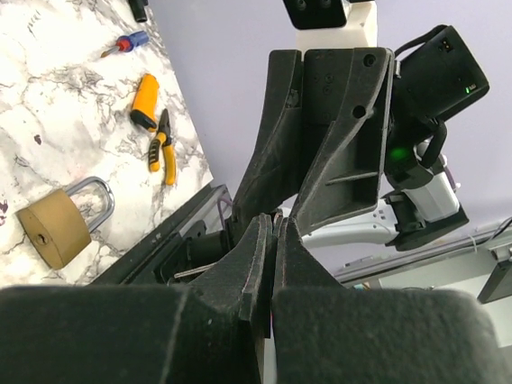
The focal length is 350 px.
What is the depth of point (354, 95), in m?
0.20
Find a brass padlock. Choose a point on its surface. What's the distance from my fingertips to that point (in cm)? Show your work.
Where the fingertips would meet: pixel (275, 225), depth ≈ 14.9 cm
Brass padlock: pixel (55, 225), depth ≈ 28.5 cm
Forward = object depth - fingertip depth = 28.5 - 14.9 = 13.6 cm
Right of the fingertips ≈ -18.6 cm
Down from the fingertips ≈ 1.8 cm
Straight-line distance = √(forward² + right² + down²) = √(13.6² + (-18.6)² + 1.8²) = 23.1 cm
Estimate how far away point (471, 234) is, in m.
0.81
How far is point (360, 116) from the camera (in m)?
0.20
